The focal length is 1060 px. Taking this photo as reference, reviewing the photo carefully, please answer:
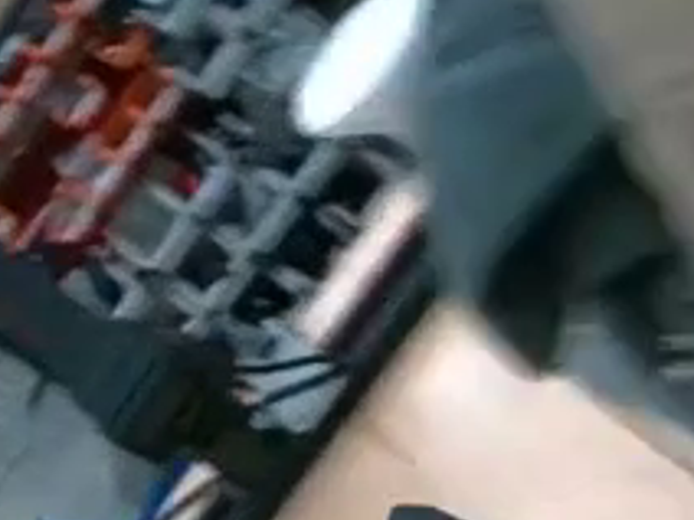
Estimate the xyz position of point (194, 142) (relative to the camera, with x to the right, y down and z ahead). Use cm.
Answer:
(-35.7, -27.3, 247.6)

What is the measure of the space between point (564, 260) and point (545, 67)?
4.4 cm

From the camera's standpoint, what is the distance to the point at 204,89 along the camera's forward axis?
2.415 meters

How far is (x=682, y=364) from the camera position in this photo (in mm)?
278

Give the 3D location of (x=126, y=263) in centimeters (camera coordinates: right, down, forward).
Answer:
(-51.4, 0.4, 243.7)

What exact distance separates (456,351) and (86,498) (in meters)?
3.150

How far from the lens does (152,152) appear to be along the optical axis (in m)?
2.462

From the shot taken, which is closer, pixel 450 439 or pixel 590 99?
pixel 590 99

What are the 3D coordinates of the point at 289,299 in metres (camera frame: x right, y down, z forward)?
(-0.144, 0.094, 2.560)

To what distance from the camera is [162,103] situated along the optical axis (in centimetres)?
241.2

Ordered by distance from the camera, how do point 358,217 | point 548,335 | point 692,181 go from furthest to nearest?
point 358,217
point 548,335
point 692,181

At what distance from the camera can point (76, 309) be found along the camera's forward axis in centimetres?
70.4

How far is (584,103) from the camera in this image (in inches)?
9.79

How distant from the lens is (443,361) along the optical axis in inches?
27.50

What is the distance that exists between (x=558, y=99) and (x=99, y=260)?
231.4cm

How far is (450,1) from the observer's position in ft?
0.978

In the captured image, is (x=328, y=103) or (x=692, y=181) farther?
(x=328, y=103)

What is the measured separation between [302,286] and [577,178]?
230.1 centimetres

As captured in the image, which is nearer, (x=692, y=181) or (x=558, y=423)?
(x=692, y=181)

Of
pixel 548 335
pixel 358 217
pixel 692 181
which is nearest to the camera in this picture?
pixel 692 181

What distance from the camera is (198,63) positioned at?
7.921 ft

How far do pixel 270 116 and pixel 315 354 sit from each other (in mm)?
1771

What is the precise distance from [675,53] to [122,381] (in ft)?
1.786
